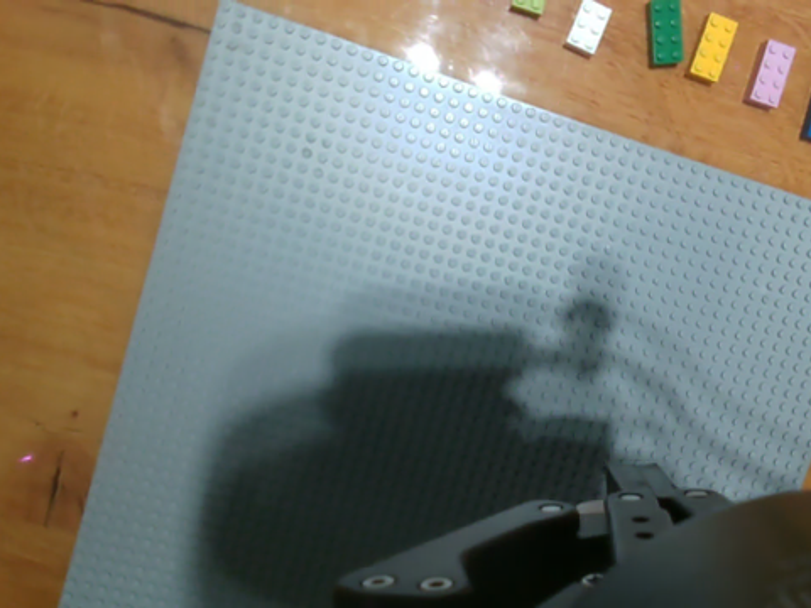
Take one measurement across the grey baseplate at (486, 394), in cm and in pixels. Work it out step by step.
Physical size ≈ 38.0 cm
Opposite edges: (140, 302), (801, 478)
Apparent size = √((801 − 140)² + (478 − 302)²) = 684 px
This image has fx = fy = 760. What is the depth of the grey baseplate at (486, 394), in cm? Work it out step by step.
Distance from the camera = focal length × physical size / apparent size = 760 × 38.0 / 684 = 42.2 cm
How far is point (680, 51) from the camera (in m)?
0.401
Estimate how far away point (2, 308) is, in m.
0.388
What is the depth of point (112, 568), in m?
0.411
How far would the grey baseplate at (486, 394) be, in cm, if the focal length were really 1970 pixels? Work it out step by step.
Distance from the camera = focal length × physical size / apparent size = 1970 × 38.0 / 684 = 109.4 cm
